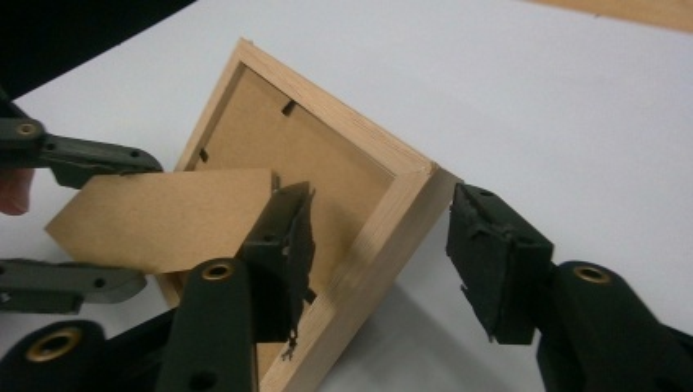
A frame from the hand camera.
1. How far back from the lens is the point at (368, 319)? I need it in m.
Roughly 0.163 m.
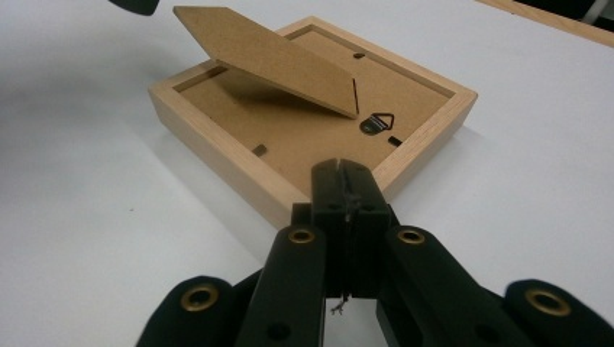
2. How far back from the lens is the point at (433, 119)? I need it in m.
Roughly 0.148 m.
